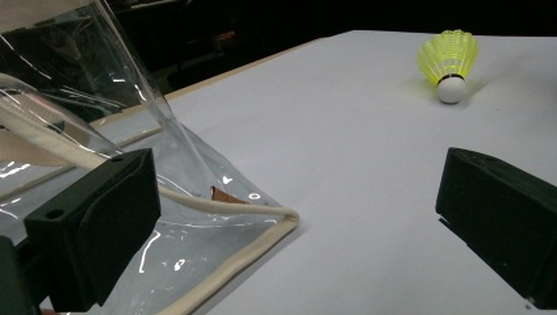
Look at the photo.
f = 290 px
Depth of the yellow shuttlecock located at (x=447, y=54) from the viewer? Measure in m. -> 0.314 m
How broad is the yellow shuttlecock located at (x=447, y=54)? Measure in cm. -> 5.8 cm
